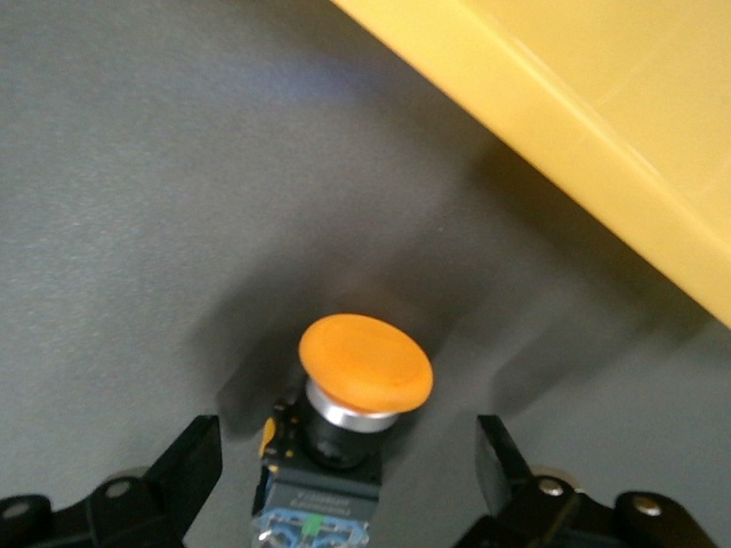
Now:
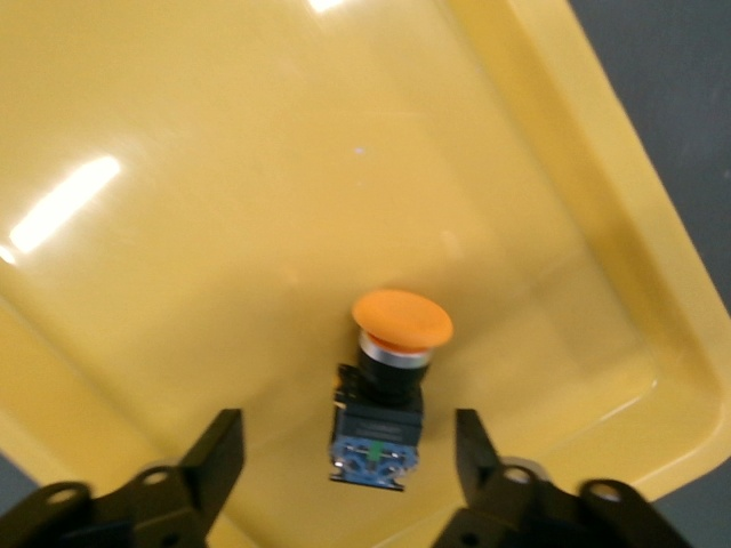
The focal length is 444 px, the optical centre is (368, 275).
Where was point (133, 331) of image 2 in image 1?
out of view
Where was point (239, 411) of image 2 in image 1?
on the gripper
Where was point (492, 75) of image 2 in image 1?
out of view
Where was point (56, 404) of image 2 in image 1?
out of view
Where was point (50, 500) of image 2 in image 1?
on the gripper
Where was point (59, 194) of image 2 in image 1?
out of view
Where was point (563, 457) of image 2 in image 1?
out of view
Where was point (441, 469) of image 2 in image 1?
out of view
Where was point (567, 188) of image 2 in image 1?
out of view
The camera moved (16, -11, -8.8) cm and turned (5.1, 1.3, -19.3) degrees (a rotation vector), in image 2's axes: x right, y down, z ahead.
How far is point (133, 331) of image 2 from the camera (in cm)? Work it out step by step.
Same point in image 1: out of view, so can't triangulate
Depth: about 19.3 cm
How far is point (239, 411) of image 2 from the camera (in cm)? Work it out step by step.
Same point in image 1: it moves with the camera, so can't triangulate
Depth: about 16.2 cm
